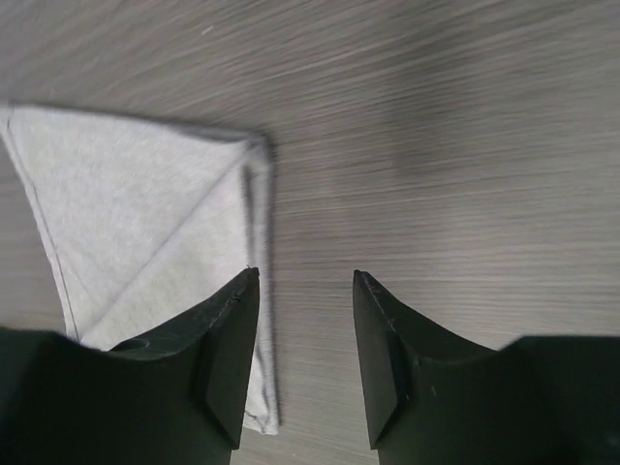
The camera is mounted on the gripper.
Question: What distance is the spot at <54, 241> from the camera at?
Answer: 36.0 centimeters or so.

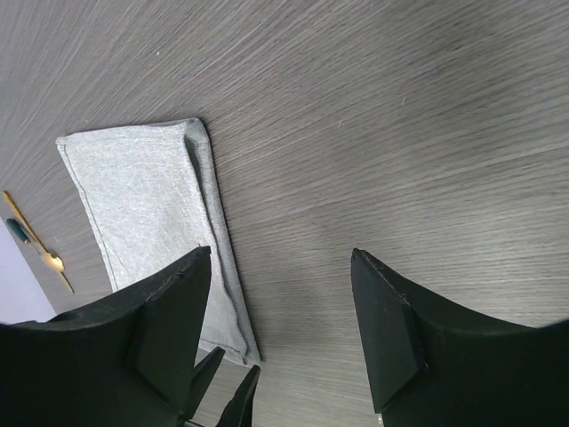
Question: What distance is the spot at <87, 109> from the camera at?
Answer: 36.3 centimeters or so.

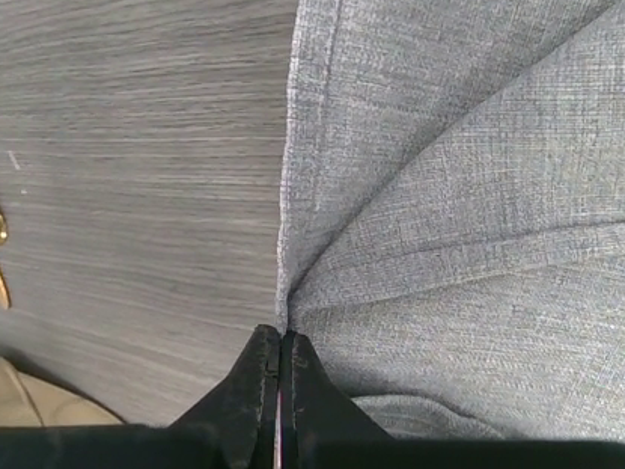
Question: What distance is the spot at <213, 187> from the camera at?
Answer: 24.8 centimeters or so.

